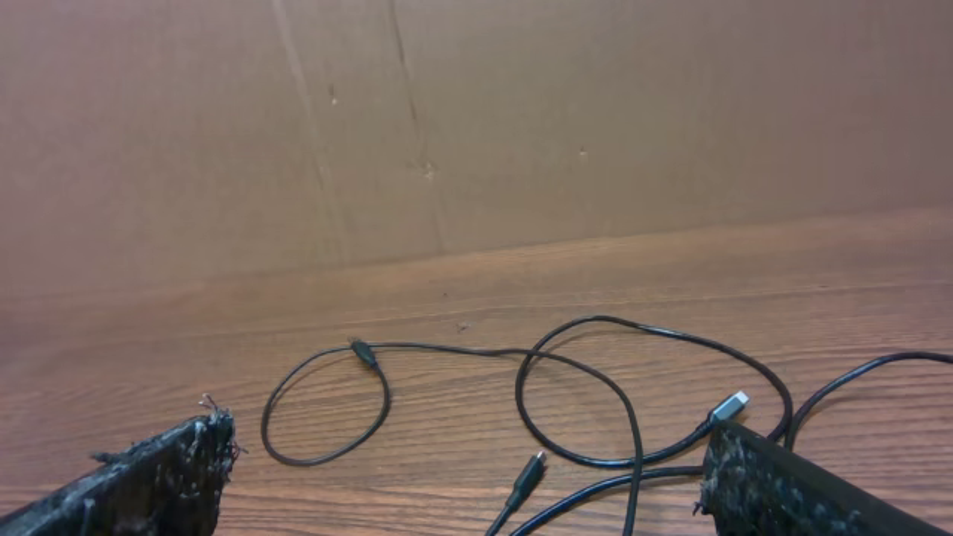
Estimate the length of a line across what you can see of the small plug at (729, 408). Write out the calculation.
Physical size ≈ 2.9 cm
Opposite edges: (711, 422), (746, 396)
Apparent size = sqrt((746 - 711)^2 + (422 - 396)^2) = 44 px
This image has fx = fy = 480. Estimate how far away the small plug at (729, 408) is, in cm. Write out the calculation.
Depth = focal length * physical size / apparent size = 480 * 2.9 / 44 = 31.6 cm
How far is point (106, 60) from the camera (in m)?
0.63
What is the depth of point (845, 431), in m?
0.29
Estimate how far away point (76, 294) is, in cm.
80.0
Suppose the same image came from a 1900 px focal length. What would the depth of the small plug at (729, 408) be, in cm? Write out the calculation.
Depth = focal length * physical size / apparent size = 1900 * 2.9 / 44 = 125.2 cm
